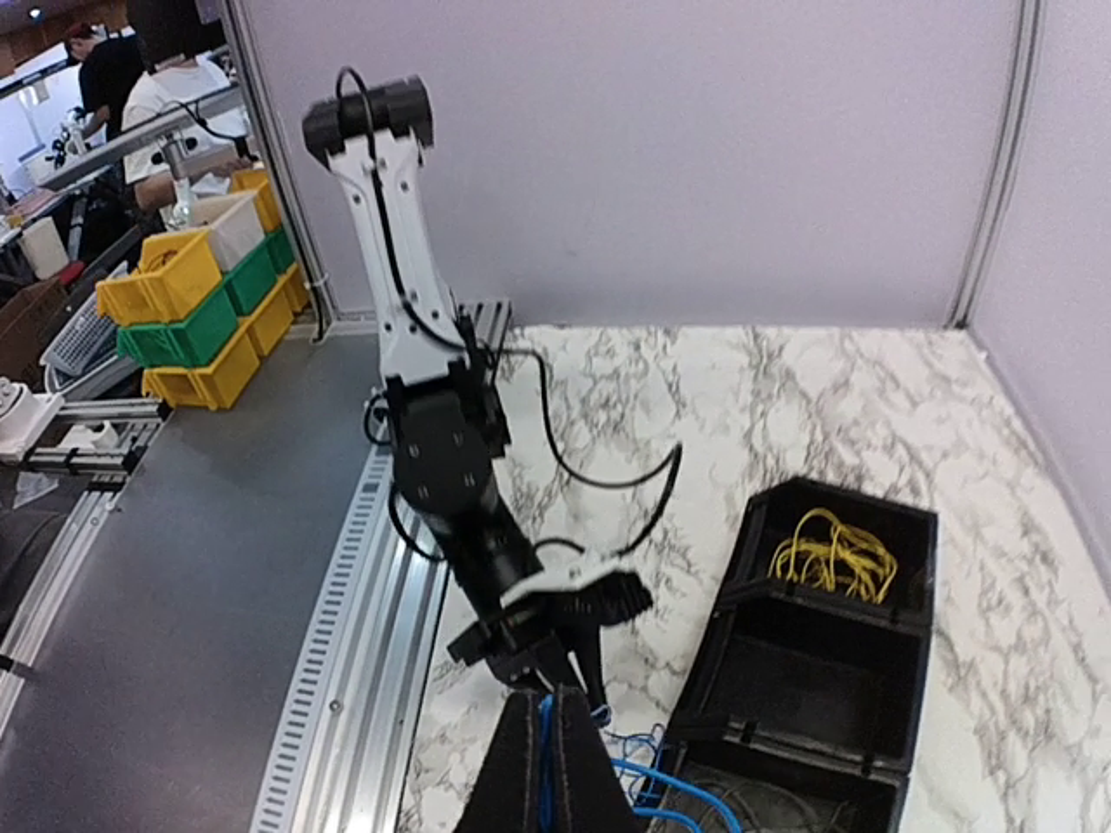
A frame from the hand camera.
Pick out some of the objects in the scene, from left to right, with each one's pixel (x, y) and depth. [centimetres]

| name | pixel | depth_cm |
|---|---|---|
| white plastic bin | [42, 245] | 216.0 |
| yellow plastic bin | [177, 271] | 64.6 |
| green plastic bin | [193, 342] | 69.9 |
| yellow plastic bin | [217, 386] | 75.1 |
| white plastic bin | [233, 221] | 74.2 |
| green plastic bin | [254, 276] | 81.1 |
| yellow plastic bin | [257, 181] | 84.9 |
| yellow plastic bin | [273, 318] | 87.1 |
| green plastic bin | [280, 247] | 86.5 |
| yellow plastic bin | [295, 288] | 92.4 |
| black compartment box | [769, 787] | 37.3 |
| black compartment box | [771, 516] | 52.9 |
| black compartment box | [794, 672] | 44.3 |
| yellow cable | [856, 559] | 46.8 |

